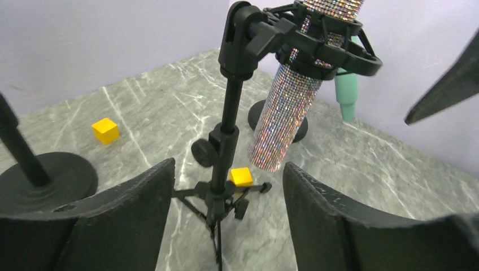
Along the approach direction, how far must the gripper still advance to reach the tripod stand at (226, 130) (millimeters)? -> 37 millimeters
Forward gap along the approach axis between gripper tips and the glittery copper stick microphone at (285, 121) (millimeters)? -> 65 millimeters
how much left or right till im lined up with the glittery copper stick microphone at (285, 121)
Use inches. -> right by 1.8 inches
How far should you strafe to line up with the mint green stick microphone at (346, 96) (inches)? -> right by 6.7 inches
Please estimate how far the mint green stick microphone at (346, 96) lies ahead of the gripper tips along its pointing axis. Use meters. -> 0.205 meters
